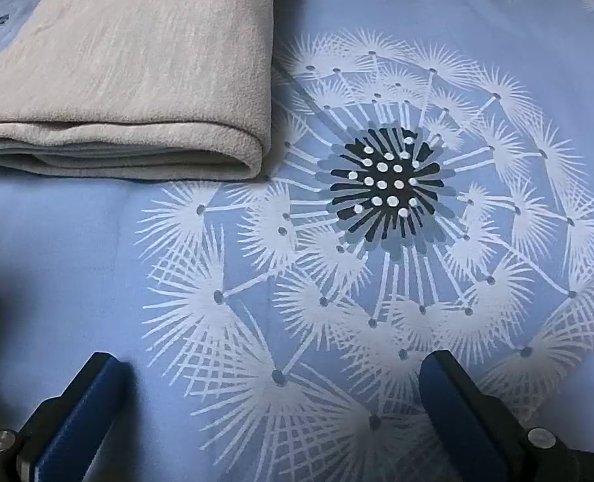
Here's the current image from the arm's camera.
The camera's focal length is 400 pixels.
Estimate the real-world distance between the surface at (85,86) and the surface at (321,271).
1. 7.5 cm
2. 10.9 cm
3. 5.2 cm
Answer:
2
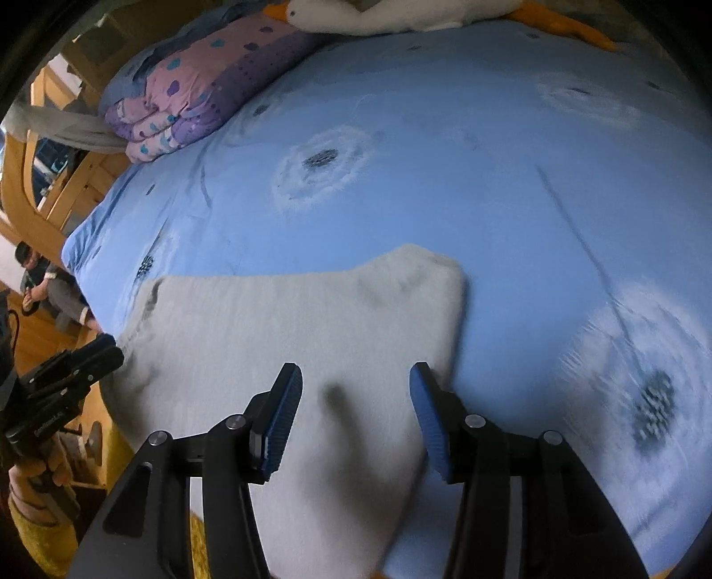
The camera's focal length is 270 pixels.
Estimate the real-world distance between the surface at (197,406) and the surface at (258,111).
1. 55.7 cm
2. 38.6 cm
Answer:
1
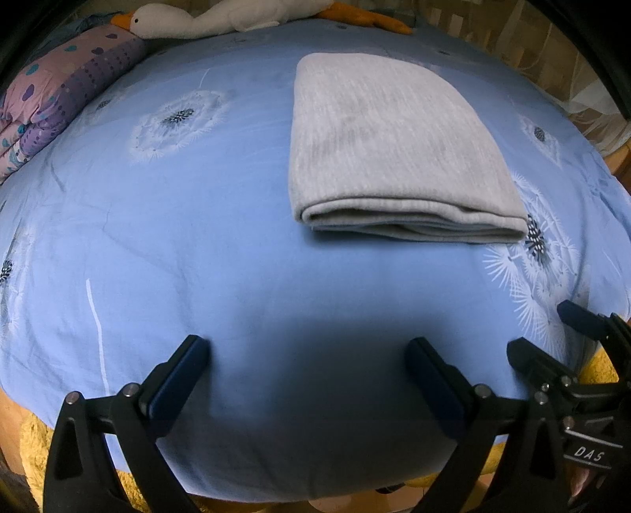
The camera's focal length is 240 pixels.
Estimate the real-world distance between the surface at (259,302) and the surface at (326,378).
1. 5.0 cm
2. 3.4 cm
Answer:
1
